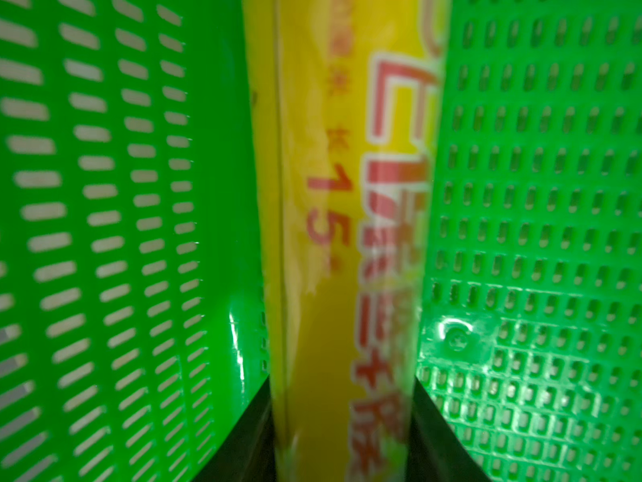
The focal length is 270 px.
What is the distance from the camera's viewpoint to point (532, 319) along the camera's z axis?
3.82 inches

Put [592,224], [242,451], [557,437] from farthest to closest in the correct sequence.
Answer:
[557,437] → [592,224] → [242,451]

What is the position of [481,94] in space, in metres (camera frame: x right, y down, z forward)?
(0.052, -0.045, 0.083)

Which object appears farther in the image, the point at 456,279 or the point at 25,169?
the point at 456,279

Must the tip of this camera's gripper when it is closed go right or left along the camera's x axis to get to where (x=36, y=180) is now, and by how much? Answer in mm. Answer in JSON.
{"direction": "left", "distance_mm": 82}

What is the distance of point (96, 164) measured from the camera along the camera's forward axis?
0.087 m

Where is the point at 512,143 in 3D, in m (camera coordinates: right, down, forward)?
(0.064, -0.030, 0.085)

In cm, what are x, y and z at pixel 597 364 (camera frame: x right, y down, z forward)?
(10.4, 4.3, 9.6)

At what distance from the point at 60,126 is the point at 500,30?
0.431ft

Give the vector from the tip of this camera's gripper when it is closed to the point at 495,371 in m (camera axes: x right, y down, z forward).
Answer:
(0.064, 0.002, 0.009)

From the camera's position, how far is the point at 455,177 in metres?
0.091

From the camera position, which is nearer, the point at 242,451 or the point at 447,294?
the point at 242,451

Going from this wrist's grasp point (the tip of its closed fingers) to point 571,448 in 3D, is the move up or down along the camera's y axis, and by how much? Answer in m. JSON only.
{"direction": "down", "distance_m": 0.032}

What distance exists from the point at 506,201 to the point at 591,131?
0.031m

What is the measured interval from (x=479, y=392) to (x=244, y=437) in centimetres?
9.4

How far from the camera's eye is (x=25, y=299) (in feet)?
0.261

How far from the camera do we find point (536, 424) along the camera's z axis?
10.7 centimetres

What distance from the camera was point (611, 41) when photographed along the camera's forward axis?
2.85 inches

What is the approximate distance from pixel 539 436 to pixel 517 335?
44 mm

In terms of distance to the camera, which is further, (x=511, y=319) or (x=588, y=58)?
(x=511, y=319)

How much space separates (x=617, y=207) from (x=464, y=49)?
7.0 cm

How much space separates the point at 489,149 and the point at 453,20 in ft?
0.131

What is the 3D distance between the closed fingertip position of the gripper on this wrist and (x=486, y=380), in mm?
62

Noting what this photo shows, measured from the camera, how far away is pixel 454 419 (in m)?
0.115

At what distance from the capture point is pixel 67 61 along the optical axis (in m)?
0.077

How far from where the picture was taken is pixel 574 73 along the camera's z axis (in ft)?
0.250

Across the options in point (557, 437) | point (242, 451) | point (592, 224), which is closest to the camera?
point (242, 451)
